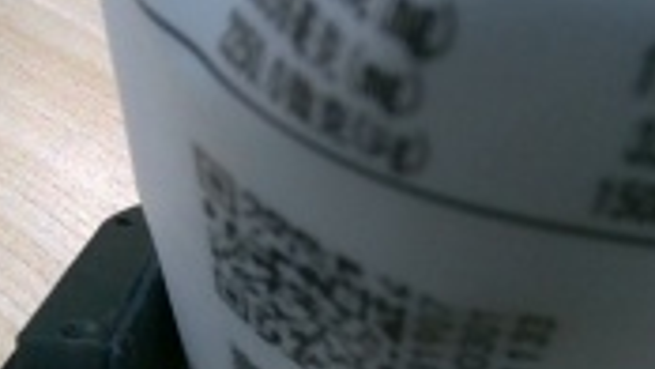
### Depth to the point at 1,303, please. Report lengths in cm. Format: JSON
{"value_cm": 13.2}

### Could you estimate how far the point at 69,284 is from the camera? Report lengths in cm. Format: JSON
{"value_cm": 7.9}

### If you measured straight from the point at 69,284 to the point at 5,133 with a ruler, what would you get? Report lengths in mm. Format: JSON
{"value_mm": 87}

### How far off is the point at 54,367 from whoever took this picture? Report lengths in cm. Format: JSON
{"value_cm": 7.0}

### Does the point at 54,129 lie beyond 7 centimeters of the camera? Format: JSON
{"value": true}

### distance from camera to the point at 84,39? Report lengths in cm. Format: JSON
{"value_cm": 17.4}

